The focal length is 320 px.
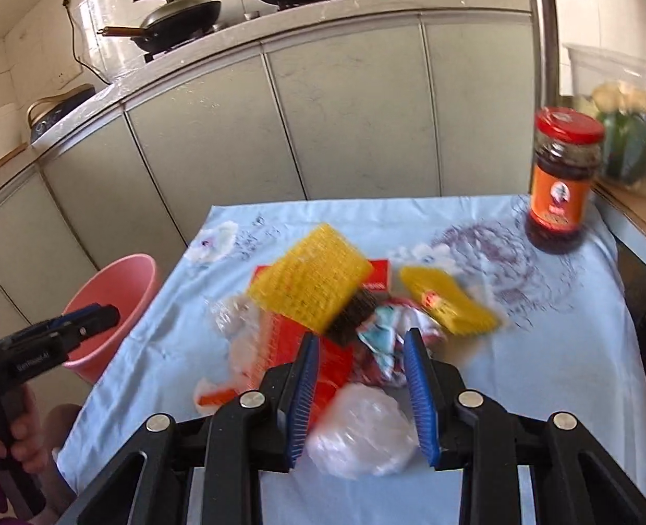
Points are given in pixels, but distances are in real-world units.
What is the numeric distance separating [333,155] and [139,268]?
561 mm

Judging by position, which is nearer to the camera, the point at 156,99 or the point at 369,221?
the point at 369,221

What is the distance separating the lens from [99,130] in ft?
2.20

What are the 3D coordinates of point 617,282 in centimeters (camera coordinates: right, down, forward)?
(26.9, 2.1, 20.3)

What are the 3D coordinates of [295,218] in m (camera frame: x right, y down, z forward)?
(-0.036, -0.056, 0.416)

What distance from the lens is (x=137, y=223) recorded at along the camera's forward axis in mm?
858

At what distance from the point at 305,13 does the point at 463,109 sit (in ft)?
1.63

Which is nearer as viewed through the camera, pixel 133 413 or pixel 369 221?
pixel 133 413

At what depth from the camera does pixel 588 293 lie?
8.49 inches

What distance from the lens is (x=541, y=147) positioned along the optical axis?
0.21 meters

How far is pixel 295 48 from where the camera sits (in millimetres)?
636

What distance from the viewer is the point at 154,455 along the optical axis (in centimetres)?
5.7

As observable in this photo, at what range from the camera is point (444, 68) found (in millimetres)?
686

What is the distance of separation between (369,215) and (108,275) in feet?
1.49

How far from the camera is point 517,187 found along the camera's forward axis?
933 millimetres

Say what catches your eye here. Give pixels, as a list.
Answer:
- crumpled clear bag (360, 434)

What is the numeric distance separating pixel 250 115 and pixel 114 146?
397 mm

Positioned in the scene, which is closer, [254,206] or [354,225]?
[354,225]
